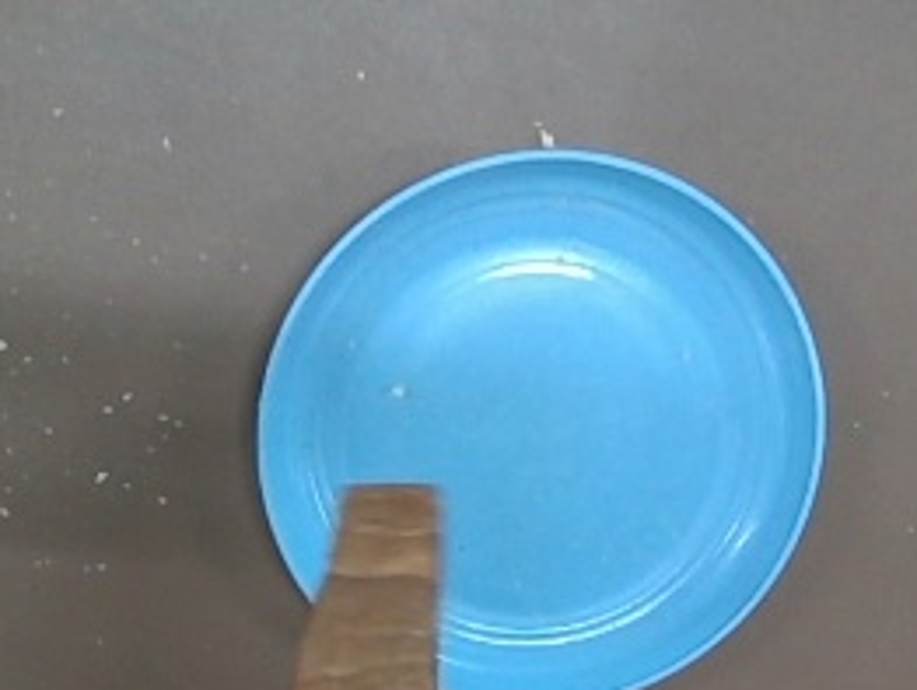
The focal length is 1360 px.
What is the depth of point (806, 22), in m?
0.466
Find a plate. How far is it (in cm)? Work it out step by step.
Location: (547, 337)
Edges: (322, 260), (767, 583)
Size in the image = sqrt((767 - 322)^2 + (583 - 260)^2) = 550 px
Real size: about 19.9 cm
Distance from the camera = focal length * real size / size in the image = 1360 * 19.9 / 550 = 49.2 cm
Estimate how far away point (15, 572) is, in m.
0.485
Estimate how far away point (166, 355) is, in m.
0.471
